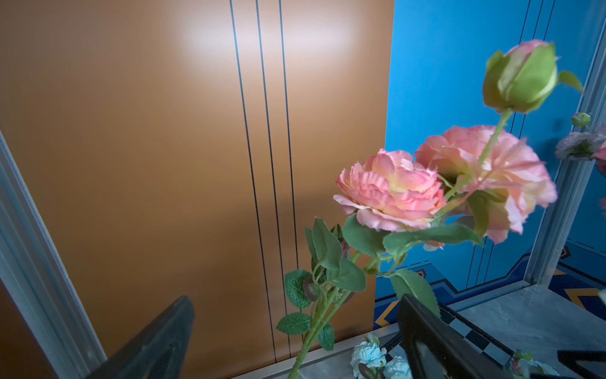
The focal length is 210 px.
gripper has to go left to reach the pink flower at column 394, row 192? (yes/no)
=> No.
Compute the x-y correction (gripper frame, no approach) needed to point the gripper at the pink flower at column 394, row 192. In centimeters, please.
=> Shift 5.6 centimeters to the right and 3.0 centimeters up.
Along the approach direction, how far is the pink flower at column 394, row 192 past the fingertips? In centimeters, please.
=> Still 4.5 centimeters.
